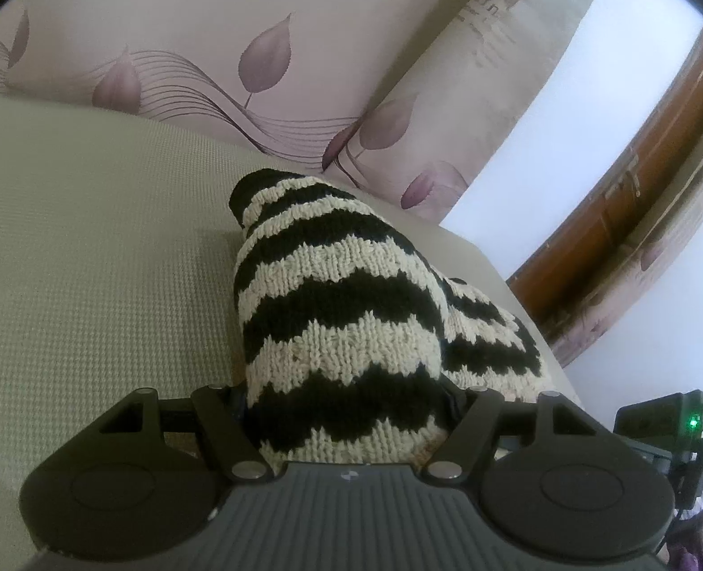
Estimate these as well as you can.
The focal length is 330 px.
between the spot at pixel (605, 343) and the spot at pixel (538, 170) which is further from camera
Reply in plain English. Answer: The more distant is the spot at pixel (605, 343).
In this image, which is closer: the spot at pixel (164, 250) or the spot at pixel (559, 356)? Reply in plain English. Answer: The nearer one is the spot at pixel (164, 250).
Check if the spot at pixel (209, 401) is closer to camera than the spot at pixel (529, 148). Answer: Yep.
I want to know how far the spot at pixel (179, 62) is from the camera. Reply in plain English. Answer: Approximately 233 mm.
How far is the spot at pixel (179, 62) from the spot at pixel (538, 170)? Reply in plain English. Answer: roughly 619 mm
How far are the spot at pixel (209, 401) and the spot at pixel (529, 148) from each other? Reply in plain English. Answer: Roughly 616 mm in a straight line.
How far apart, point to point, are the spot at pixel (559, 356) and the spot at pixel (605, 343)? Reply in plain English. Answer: About 276 mm, straight-line.
